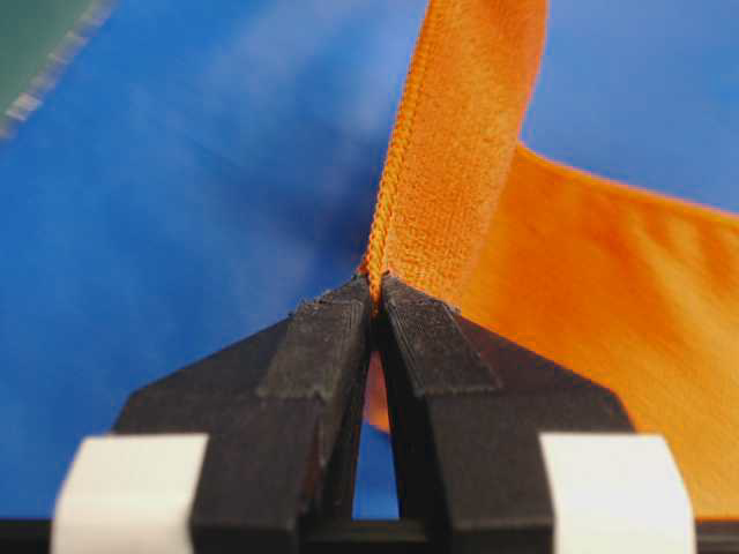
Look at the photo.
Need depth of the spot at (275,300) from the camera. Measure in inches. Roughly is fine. Around 11 inches
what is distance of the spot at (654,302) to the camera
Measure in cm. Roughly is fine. Around 26 centimeters
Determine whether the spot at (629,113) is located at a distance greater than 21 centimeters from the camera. Yes
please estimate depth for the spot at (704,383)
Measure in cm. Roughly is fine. Around 25 centimeters
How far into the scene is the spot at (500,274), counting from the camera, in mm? Around 274 millimeters
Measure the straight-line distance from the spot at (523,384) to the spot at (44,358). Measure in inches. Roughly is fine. Around 9 inches
